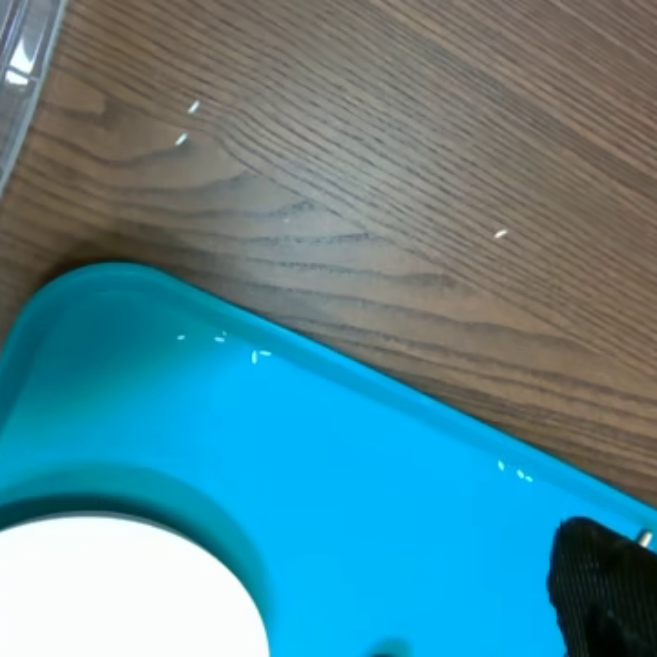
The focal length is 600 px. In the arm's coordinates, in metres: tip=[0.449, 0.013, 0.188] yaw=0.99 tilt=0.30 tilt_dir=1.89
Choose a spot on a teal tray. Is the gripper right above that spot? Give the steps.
Teal tray: pixel (168, 413)
Spot straight below the gripper: (192, 316)
Gap right in the image ≈ -0.012 m
Gap up in the image ≈ -0.049 m
Image right, in the arm's axes = (cos(yaw), sin(yaw)) = (cos(0.99), sin(0.99)) = (0.549, 0.836)
Image up, in the arm's axes = (-sin(yaw), cos(yaw)) = (-0.836, 0.549)
Move = gap right * image right + gap up * image up = -0.012 * (0.549, 0.836) + (-0.049) * (-0.836, 0.549) = (0.034, -0.037) m
Target = tip + move = (0.449, 0.013) + (0.034, -0.037) = (0.483, -0.024) m
Distance to move = sqrt(0.034^2 + (-0.037)^2) = 0.050 m
Lined up (within 0.02 m)? 0.050 >= 0.02, so no
